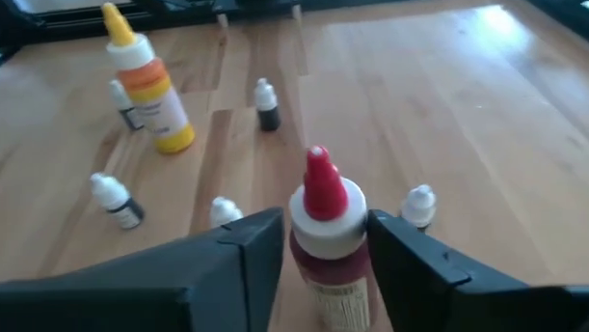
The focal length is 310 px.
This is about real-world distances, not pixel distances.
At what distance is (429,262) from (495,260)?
15.7 centimetres

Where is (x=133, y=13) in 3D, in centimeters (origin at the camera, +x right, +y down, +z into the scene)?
(-24.4, -23.2, 47.5)

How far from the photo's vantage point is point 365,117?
0.290 metres

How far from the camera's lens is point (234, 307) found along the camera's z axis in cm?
5.5

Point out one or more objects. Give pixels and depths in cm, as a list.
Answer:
- red-capped bottle (325, 246): 10.1 cm

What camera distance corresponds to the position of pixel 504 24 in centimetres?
38.3

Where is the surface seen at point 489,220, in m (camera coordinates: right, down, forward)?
(0.131, 0.036, 0.205)

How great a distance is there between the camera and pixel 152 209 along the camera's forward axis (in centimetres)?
24.1

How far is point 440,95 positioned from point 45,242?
35.5 centimetres

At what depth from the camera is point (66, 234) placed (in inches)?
9.19

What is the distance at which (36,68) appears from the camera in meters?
0.423

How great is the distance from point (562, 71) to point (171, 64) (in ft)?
1.428

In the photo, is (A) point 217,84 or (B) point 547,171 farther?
(A) point 217,84

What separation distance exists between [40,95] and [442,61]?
47.0 cm

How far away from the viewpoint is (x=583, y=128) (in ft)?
0.825

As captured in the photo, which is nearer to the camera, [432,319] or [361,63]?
[432,319]

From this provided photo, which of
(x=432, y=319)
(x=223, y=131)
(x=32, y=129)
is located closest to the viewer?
(x=432, y=319)

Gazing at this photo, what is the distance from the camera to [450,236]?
7.88 inches
